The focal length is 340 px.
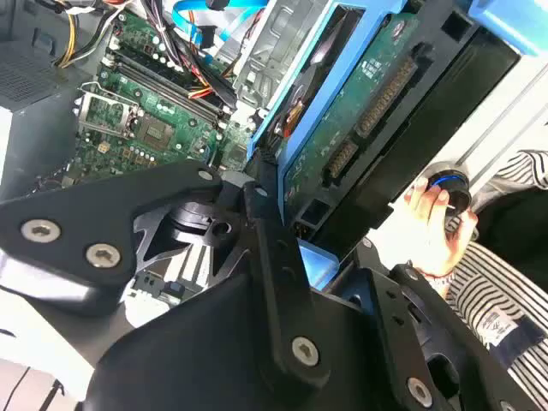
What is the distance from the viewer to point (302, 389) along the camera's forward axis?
0.190ft

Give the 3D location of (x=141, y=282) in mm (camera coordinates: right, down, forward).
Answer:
(-160, 96, 415)

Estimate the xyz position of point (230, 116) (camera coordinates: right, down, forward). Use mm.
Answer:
(-53, -112, 437)

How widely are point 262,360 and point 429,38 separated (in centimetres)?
8.8

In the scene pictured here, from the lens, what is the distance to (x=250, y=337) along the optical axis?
0.068m

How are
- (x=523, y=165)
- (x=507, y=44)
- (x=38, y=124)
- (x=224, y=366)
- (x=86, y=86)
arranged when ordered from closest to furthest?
1. (x=224, y=366)
2. (x=507, y=44)
3. (x=38, y=124)
4. (x=86, y=86)
5. (x=523, y=165)

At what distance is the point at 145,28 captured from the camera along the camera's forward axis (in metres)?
0.386

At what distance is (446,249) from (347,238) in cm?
43.6

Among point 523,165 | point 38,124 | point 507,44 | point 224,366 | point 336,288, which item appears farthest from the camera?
point 523,165

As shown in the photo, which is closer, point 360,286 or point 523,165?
point 360,286

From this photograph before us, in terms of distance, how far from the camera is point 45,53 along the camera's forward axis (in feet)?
1.336

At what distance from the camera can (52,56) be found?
409mm

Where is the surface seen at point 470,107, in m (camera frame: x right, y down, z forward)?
(0.054, -0.026, 0.092)

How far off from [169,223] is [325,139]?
0.194 feet

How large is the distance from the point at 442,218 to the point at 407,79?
0.403 m

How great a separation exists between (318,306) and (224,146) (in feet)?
1.295

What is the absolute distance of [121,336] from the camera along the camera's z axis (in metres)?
0.064

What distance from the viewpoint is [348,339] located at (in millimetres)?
79

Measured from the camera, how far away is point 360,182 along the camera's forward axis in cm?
10.8

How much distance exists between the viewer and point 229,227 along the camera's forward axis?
107mm

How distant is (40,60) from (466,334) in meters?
0.485

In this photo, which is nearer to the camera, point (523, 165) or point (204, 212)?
point (204, 212)

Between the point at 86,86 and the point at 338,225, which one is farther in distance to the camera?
the point at 86,86
